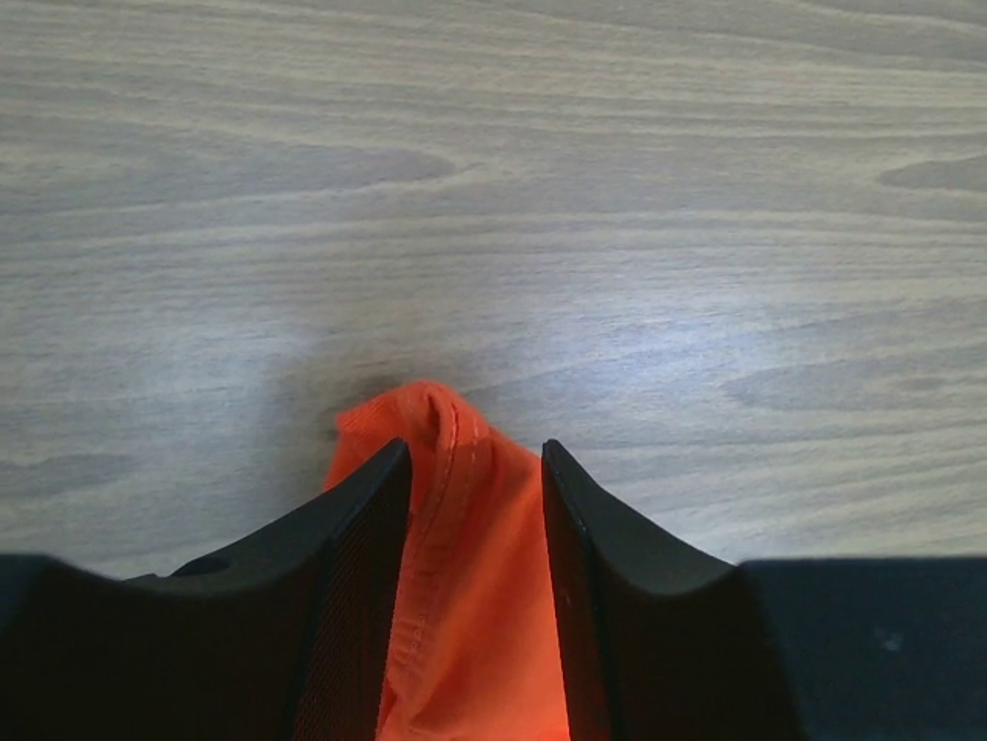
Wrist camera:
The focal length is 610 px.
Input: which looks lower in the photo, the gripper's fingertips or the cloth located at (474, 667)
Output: the cloth located at (474, 667)
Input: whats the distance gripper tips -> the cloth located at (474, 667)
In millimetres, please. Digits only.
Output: 56
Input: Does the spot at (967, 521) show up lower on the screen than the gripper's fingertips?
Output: yes
